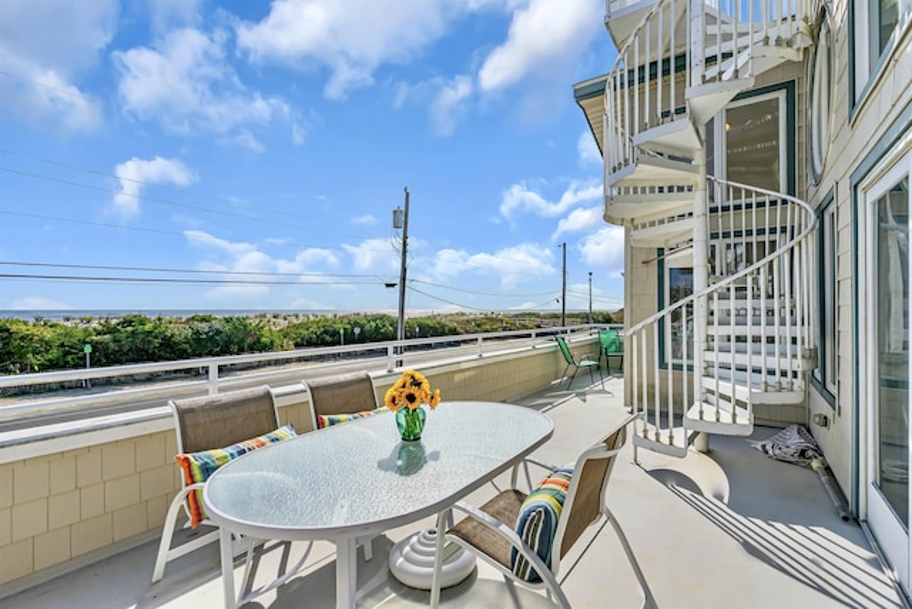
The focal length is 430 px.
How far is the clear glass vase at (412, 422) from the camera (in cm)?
215.8
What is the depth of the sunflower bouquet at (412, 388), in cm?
210.9
